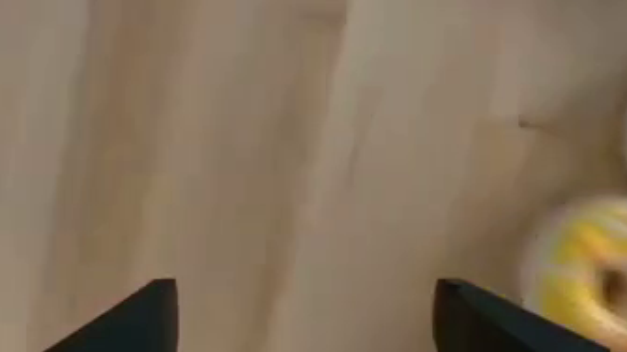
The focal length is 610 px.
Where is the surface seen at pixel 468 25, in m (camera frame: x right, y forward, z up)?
(0.045, 0.183, 0.043)

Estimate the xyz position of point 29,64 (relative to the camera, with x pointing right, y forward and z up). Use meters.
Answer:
(-0.082, 0.170, 0.032)

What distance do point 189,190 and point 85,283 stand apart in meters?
0.041

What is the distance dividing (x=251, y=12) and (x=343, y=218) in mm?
65

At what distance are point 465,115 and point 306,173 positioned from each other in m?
0.049

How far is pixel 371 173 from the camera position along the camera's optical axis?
179mm

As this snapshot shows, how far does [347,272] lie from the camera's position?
0.177 metres

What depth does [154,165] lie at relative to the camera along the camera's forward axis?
17.2 cm

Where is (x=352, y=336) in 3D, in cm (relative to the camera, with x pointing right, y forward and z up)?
(1.1, 17.5, -4.6)

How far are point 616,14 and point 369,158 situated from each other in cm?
8.4

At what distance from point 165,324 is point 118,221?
0.295 ft

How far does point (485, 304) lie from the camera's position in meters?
0.094

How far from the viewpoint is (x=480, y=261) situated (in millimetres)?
180

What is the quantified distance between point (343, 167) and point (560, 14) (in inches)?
3.06

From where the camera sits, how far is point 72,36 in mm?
171

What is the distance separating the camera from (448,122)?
0.181 metres

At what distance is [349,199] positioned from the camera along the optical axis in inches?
6.99

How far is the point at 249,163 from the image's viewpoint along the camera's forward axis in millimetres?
175
